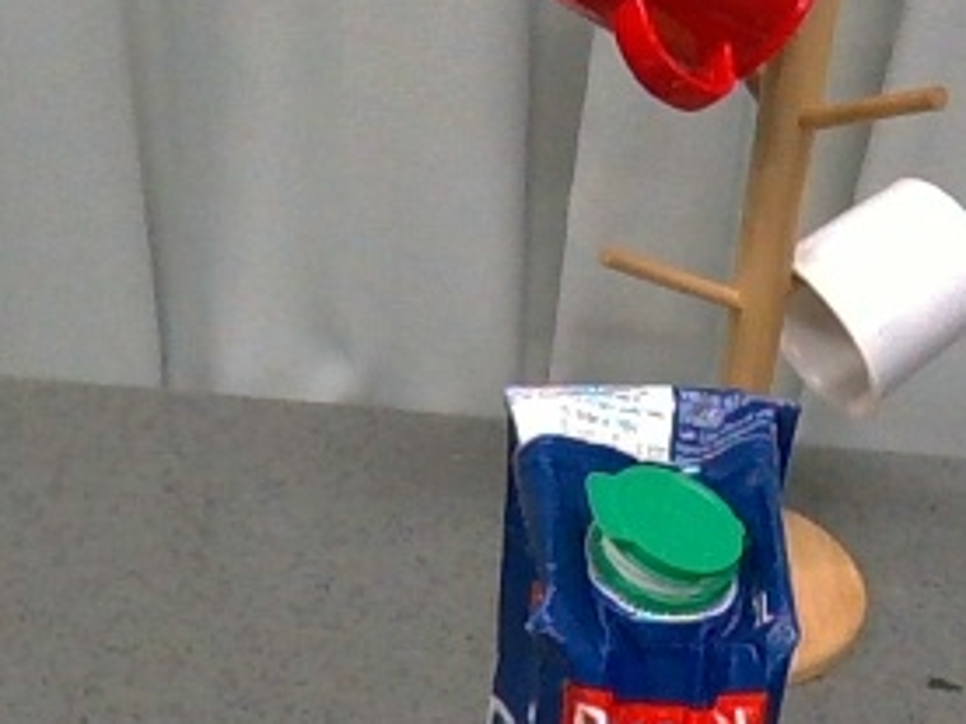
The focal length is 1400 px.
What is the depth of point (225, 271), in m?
0.69
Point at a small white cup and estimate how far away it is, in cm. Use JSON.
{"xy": [897, 274], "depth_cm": 50.9}
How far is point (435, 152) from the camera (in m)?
0.64
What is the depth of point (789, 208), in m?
0.49
